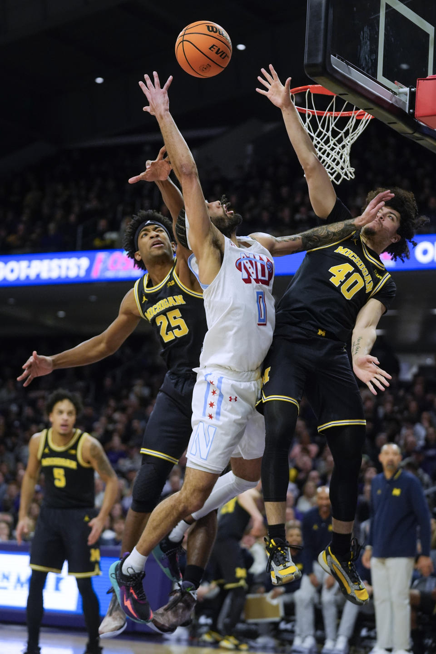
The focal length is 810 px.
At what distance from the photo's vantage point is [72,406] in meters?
8.35

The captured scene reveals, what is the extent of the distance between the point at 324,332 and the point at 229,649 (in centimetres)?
540

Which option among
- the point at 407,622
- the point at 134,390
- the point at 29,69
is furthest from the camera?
the point at 29,69

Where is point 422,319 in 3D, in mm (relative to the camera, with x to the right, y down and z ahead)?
(5071, -174, 20031)

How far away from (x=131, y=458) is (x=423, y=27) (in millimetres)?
11401

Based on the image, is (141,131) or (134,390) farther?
(141,131)

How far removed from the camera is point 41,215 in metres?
22.8

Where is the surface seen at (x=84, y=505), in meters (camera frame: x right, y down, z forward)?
(-1.36, 1.82, 8.25)

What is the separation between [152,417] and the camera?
5.88 metres

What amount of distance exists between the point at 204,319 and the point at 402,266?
10459mm

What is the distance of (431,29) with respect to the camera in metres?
6.14

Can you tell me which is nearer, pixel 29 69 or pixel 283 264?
pixel 283 264

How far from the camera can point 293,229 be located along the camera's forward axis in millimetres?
17016

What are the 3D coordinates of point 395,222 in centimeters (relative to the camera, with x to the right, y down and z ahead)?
(121, -71, 551)

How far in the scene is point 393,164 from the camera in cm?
1981

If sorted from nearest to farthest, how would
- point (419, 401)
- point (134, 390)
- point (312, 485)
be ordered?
1. point (312, 485)
2. point (419, 401)
3. point (134, 390)

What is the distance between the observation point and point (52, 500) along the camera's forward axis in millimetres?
8164

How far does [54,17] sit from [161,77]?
11.0 ft

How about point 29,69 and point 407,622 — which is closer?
point 407,622

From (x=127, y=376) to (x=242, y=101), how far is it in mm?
8598

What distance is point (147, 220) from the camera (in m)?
6.32

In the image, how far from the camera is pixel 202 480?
511 cm

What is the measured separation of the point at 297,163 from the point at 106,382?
7.75 m
